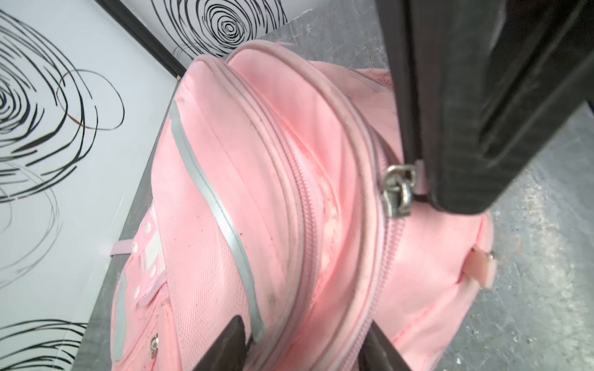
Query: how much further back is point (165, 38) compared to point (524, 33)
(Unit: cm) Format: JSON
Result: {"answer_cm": 57.2}
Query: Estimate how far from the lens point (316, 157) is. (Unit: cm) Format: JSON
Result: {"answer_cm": 9.5}
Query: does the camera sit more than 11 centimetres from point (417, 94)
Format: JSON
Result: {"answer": false}
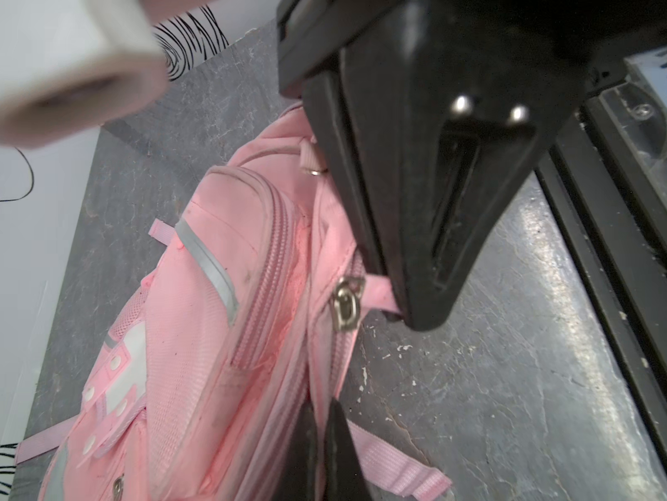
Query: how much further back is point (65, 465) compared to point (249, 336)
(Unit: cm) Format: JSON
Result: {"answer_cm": 15.5}
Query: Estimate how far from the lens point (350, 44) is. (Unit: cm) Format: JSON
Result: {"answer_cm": 6.2}
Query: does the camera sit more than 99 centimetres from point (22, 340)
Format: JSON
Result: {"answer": false}
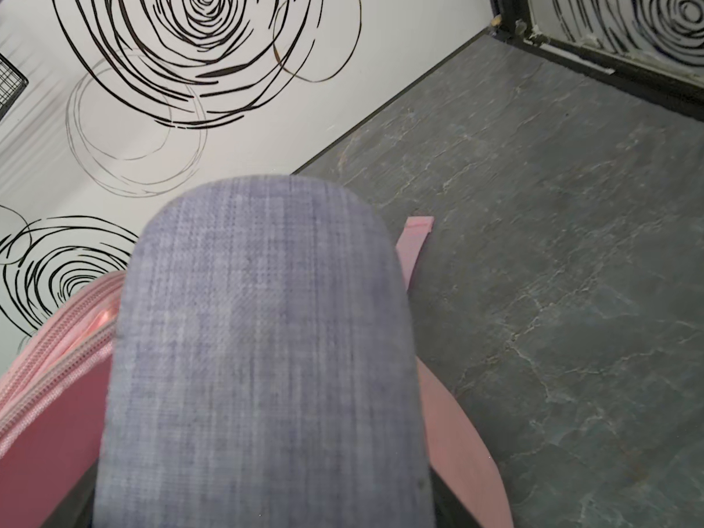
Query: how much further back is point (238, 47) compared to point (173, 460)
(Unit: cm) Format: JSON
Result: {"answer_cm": 41.8}
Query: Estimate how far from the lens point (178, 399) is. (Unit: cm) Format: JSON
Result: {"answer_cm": 6.4}
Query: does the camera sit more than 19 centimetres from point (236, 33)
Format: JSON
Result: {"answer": true}
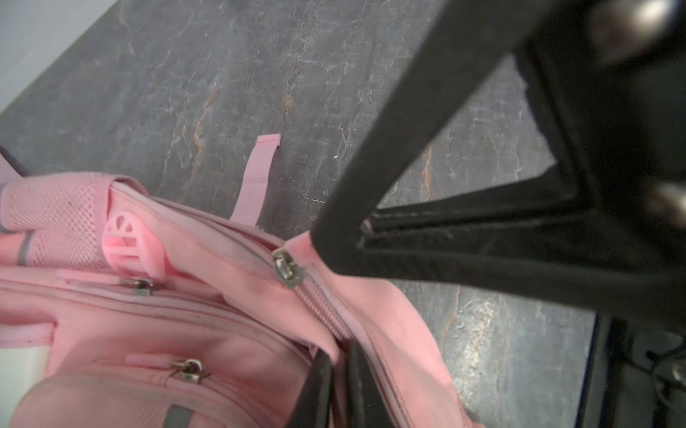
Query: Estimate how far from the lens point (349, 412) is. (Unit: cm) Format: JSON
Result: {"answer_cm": 6.9}
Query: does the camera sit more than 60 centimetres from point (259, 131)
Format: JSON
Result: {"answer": false}
